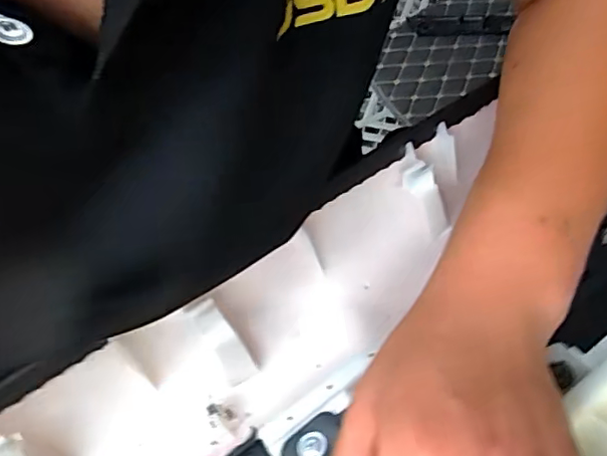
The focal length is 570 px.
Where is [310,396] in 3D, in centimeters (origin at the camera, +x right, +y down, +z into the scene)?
(0.6, 8.7, 30.1)

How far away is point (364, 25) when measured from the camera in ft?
0.83

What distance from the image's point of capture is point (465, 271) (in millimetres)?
249

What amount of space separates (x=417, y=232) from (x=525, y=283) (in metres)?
0.11

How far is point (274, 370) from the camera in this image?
326 millimetres

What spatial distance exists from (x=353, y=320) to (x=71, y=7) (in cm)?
22.0

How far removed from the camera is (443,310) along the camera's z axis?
0.24 m

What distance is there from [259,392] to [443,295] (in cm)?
12.7

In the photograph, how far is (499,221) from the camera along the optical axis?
253mm

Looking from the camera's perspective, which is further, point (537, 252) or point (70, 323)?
point (70, 323)

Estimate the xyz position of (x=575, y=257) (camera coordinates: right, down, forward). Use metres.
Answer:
(0.131, 0.014, 0.258)

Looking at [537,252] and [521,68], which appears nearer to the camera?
[537,252]

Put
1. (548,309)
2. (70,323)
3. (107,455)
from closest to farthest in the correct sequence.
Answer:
(548,309) → (70,323) → (107,455)

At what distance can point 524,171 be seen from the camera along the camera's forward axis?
0.26m

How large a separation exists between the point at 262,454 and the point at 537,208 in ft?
0.60

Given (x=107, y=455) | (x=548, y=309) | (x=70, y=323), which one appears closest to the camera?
(x=548, y=309)

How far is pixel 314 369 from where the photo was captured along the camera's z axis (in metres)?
0.33

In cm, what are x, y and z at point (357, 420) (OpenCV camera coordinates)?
(2.5, 8.2, 24.5)

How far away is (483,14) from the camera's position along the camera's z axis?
598 mm

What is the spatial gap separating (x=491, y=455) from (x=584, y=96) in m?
0.18

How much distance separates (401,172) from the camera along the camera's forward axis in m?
0.34

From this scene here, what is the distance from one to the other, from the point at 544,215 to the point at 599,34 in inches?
4.46

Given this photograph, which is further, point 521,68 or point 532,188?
point 521,68
